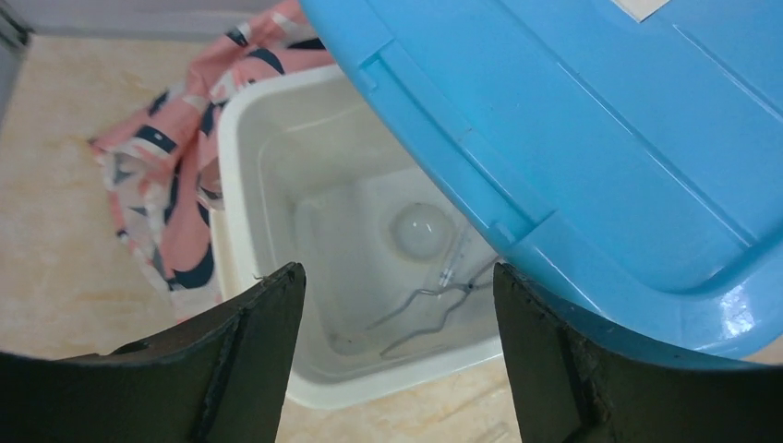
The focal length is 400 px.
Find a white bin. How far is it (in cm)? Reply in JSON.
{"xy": [321, 175], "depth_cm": 43.1}
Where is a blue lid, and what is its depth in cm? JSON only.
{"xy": [585, 120], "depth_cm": 15.0}
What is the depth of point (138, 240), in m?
0.404
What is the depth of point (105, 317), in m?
0.391
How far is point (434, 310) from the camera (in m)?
0.425
